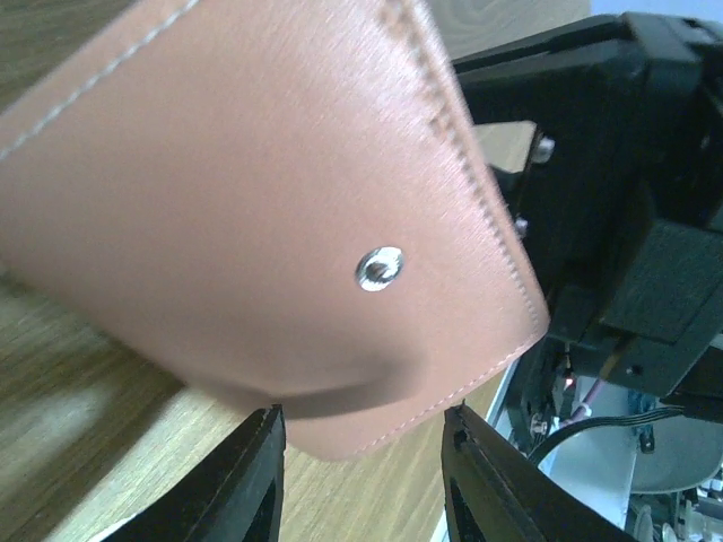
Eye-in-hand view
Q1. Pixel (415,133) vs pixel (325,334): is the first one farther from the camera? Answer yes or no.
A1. no

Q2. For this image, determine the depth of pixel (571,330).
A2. Estimated at 0.104 meters.

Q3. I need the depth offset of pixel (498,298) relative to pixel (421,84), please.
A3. Pixel (498,298) is farther by 0.028 meters.

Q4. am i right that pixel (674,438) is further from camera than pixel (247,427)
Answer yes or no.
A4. yes

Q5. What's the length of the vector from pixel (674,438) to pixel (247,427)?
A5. About 0.943 meters.

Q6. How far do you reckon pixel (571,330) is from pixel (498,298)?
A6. Somewhere around 0.026 meters.

